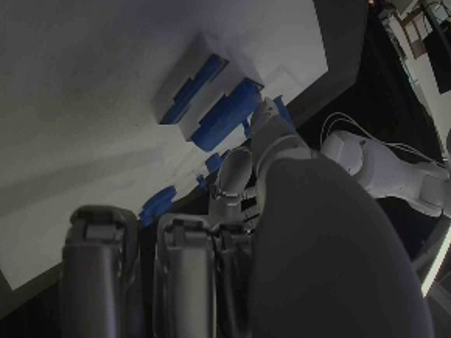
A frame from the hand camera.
Input: How long do you think the blue block at (234,109) is?
(A) 11.8 centimetres (B) 6.0 centimetres
Output: B
Input: To pick up the blue block at (234,109), how wide is it across?
(A) 4.1 centimetres (B) 2.1 centimetres (C) 8.0 centimetres (D) 15.6 centimetres
Output: B
